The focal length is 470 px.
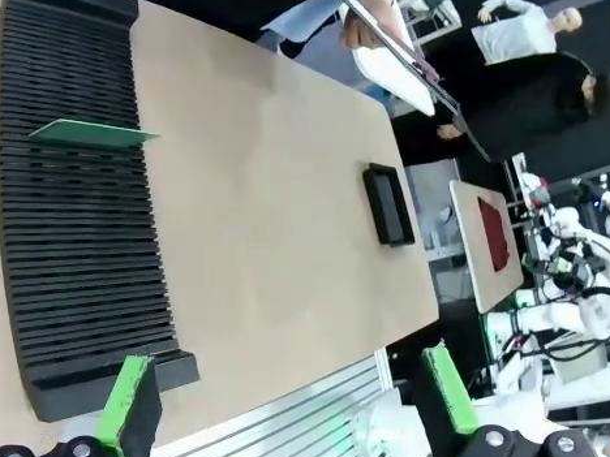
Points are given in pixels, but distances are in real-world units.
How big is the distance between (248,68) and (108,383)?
0.575m

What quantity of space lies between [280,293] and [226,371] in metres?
0.164

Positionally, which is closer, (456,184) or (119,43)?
(119,43)

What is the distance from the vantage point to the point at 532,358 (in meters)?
2.391

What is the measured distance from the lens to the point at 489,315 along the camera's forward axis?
78.44 inches

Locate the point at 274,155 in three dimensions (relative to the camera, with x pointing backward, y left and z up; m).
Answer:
(-0.771, 0.050, 0.120)

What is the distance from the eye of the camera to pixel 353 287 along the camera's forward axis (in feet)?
2.850

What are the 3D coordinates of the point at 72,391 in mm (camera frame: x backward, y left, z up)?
(-354, 198, -139)

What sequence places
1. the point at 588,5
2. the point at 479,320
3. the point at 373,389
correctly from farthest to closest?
the point at 588,5 → the point at 479,320 → the point at 373,389

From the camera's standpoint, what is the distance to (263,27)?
82.6cm

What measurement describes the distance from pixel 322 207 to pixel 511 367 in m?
1.721

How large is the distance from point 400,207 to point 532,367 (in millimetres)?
1856

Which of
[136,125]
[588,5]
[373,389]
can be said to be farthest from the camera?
[588,5]

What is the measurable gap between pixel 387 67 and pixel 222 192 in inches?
38.52

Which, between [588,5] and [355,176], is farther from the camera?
[588,5]

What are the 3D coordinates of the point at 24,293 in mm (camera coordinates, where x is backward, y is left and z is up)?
(-363, 247, -57)

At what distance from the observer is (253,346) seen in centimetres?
61.4

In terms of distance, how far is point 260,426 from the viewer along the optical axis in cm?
78.2

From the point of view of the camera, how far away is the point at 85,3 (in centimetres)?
47.2

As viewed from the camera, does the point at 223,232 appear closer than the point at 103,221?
No

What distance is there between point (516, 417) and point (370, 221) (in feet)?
1.656

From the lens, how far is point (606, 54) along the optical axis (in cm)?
369.7

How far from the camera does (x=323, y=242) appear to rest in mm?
819
